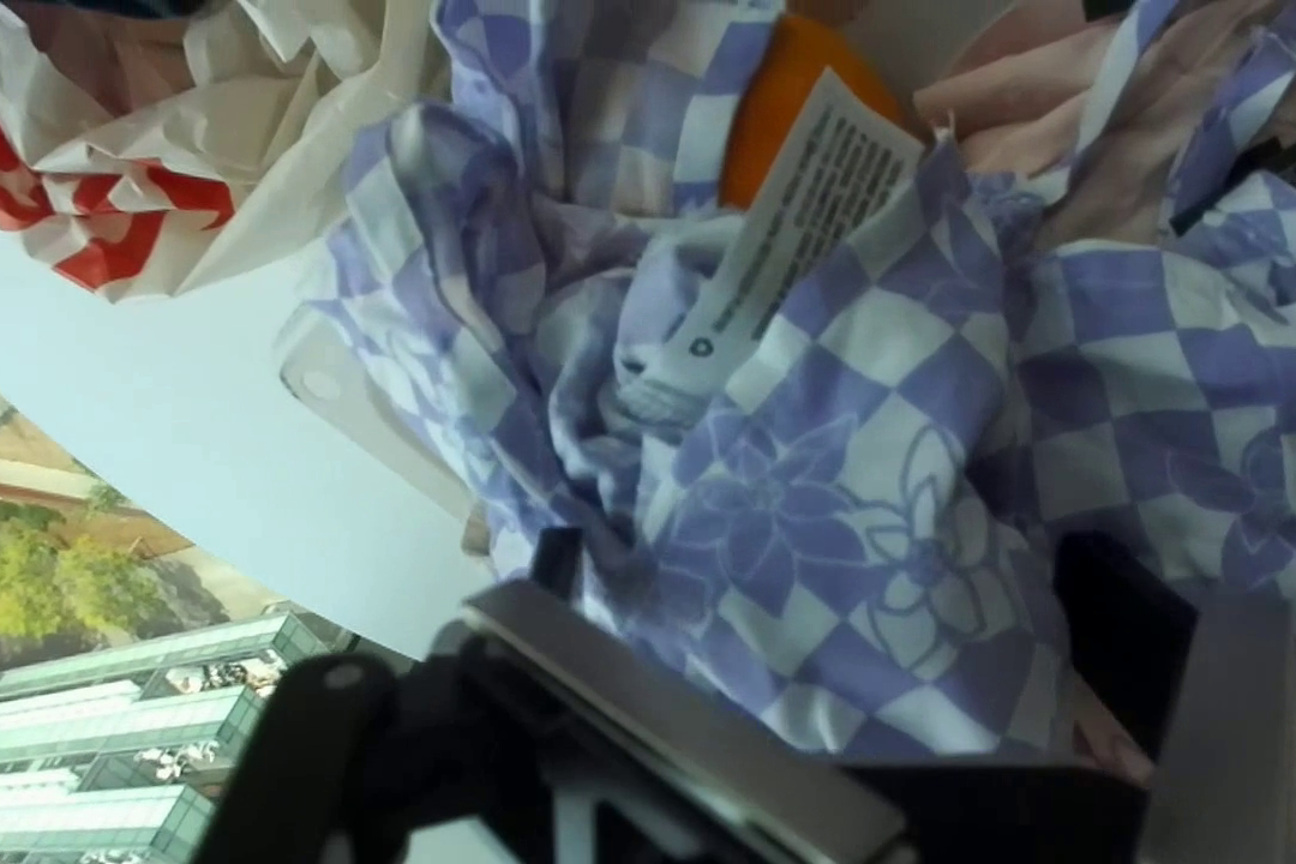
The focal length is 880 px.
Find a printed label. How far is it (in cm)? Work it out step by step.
Location: (785, 228)
Opposite edges: (675, 424), (874, 112)
Size in pixels = √((874 − 675)² + (424 − 112)²) = 370 px
Physical size ≈ 5.7 cm
Depth = focal length × physical size / size in pixels = 880 × 5.7 / 370 = 13.6 cm
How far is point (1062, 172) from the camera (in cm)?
16.4
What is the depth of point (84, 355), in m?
0.545
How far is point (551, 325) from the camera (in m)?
0.156
